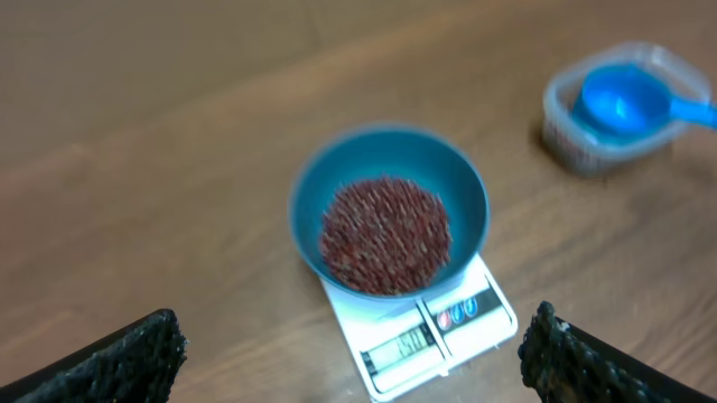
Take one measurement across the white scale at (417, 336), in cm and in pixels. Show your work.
Real size ≈ 15.2 cm
Edge pixels: (348, 344), (494, 281)
Apparent size = √((494 − 348)² + (344 − 281)²) = 159 px
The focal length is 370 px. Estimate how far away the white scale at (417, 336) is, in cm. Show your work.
Depth = focal length × real size / apparent size = 370 × 15.2 / 159 = 35.4 cm
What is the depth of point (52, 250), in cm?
42.3
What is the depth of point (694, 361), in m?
0.323
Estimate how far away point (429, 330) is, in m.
0.335
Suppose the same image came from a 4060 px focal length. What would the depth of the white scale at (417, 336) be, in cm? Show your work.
Depth = focal length × real size / apparent size = 4060 × 15.2 / 159 = 388.1 cm
